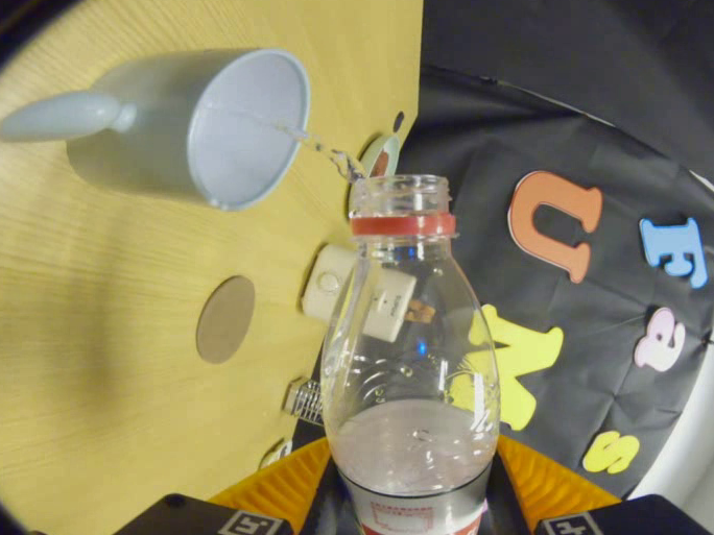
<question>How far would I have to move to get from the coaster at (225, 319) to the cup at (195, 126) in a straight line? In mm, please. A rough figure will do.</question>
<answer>345</answer>
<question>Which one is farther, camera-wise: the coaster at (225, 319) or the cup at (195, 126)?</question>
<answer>coaster</answer>
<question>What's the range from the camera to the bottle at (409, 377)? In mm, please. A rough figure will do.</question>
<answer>89</answer>
